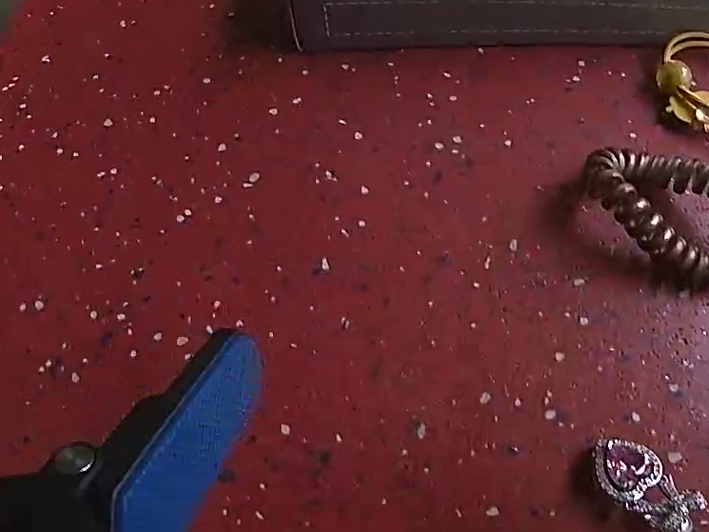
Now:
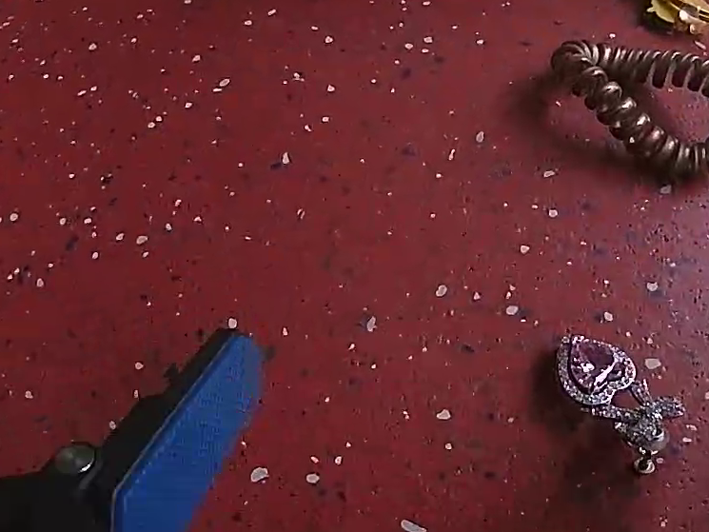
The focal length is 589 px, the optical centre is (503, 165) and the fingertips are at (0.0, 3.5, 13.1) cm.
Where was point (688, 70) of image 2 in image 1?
[708, 181]
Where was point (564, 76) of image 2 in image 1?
[594, 188]
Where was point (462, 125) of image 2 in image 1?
[495, 232]
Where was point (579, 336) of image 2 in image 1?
[613, 440]
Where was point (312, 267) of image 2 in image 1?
[360, 376]
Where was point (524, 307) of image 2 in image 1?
[561, 412]
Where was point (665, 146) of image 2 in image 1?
[688, 256]
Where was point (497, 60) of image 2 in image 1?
[525, 163]
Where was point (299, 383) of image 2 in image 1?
[355, 486]
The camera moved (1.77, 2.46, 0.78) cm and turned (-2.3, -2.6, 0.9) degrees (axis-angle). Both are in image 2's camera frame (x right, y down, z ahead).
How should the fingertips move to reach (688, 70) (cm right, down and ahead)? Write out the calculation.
Same point in image 1: (708, 181)
Lens distortion: small
Corrected for the turn = (708, 181) rotated by (2.3, 2.6, -0.9) degrees = (738, 154)
Shift in y = 154 - 70 = 84 px
Pixels from centre = 154 - 165 = -11 px
Depth = (focal length × move down - pixels from centre × move ahead) / shift = (589 × 2.46 - (-11) × 0.78) / 84 = (1448.94 - (-8.58)) / 84 = 1457.52 / 84 = 17.4 cm
Right of the camera ≈ 5.7 cm
Down from the camera ≈ -2.9 cm
From the fingertips = (right, down, depth) - fingertips = (5.7, -2.9, 17.4) - (0.0, 3.5, 13.1) = (5.7, -6.4, 4.3) cm
Between the fingers? no
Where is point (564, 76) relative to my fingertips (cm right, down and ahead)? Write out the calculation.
Same point in image 1: (594, 188)
Lens distortion: small
Corrected for the turn = (594, 188) rotated by (2.3, 2.6, -0.9) degrees = (622, 163)
Shift in y = 163 - 76 = 87 px
Pixels from centre = 163 - 165 = -2 px
Depth = (focal length × move down - pixels from centre × move ahead) / shift = (589 × 2.46 - (-2) × 0.78) / 87 = (1448.94 - (-1.56)) / 87 = 1450.5 / 87 = 16.7 cm
Right of the camera = (x - centre x) × depth / focal length = (564 - 503) × 16.7 / 589 = 1.7 cm
Down from the camera = (y - centre y) × depth / focal length = (76 - 165) × 16.7 / 589 = -2.5 cm
From the fingertips = (right, down, depth) - fingertips = (1.7, -2.5, 16.7) - (0.0, 3.5, 13.1) = (1.7, -6.0, 3.6) cm
Between the fingers? no
